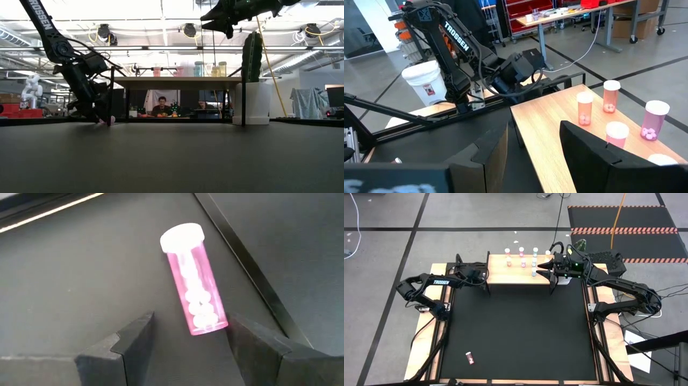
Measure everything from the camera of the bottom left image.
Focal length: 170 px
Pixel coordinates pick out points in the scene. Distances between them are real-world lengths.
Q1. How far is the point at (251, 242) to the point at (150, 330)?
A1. Roughly 9.8 cm

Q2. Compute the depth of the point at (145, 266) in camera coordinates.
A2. Roughly 11.8 cm

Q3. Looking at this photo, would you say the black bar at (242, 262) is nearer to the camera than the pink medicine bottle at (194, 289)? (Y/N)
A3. N

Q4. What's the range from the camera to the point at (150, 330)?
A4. Roughly 9.2 cm

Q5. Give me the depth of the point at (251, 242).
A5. Roughly 12.9 cm

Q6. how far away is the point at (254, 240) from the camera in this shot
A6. Roughly 13.0 cm

